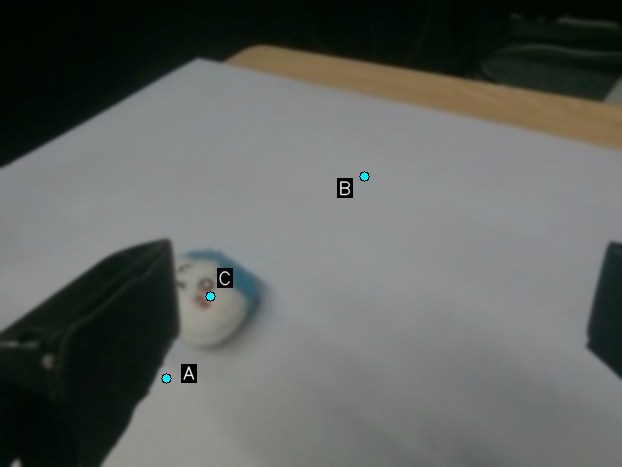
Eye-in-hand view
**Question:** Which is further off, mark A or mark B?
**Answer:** Mark B.

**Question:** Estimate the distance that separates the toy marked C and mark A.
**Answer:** 5.1 centimeters.

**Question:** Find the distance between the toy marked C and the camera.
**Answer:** 22.6 centimeters.

